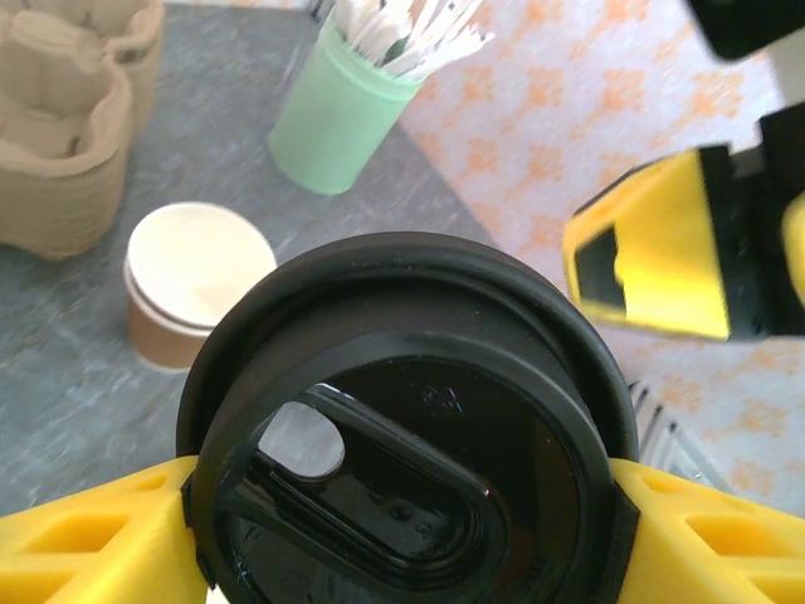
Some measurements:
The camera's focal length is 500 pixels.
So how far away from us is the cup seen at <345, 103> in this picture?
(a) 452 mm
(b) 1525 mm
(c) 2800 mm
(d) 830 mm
a
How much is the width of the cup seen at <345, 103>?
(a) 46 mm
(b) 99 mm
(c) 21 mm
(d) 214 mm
b
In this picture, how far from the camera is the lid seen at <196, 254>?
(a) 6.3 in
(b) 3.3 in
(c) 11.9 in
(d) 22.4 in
c
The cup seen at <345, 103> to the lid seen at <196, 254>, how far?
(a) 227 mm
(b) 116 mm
a
